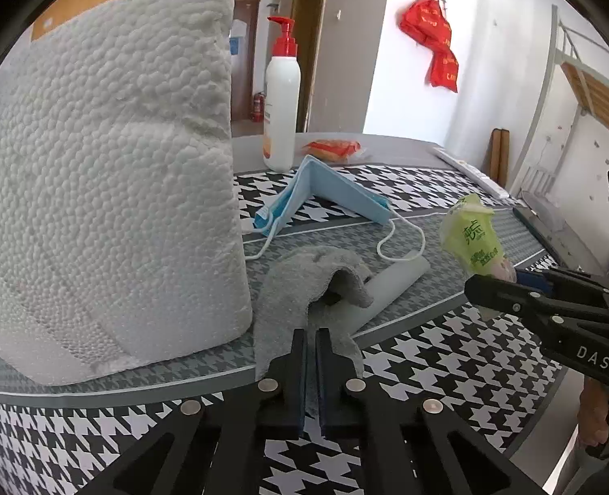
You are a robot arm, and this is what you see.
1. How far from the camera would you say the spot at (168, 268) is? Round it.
8 cm
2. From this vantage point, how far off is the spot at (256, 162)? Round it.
33 cm
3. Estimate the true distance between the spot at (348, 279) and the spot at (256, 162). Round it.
24 cm
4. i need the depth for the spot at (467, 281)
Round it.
13 cm
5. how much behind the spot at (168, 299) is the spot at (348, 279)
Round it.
6 cm
